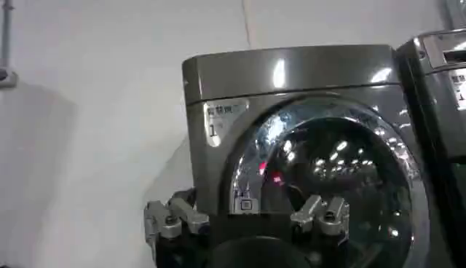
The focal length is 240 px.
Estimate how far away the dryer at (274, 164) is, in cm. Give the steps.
Real size: about 65.6 cm
Endpoints: (193, 171), (418, 153)
Size in pixels = sqrt((418 - 193)^2 + (171 - 153)^2) = 226 px
Distance = focal length * real size / size in pixels = 240 * 65.6 / 226 = 69.7 cm
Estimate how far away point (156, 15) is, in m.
1.580
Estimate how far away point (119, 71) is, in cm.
145.6
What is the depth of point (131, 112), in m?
1.405
